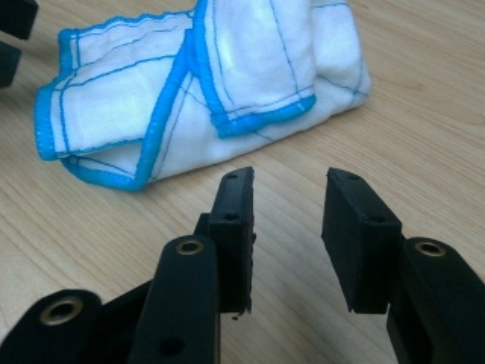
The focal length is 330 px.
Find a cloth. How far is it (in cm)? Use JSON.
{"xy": [182, 87], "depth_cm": 15.6}
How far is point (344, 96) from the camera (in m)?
0.174
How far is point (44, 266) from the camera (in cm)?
13.4
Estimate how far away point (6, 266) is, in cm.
13.3
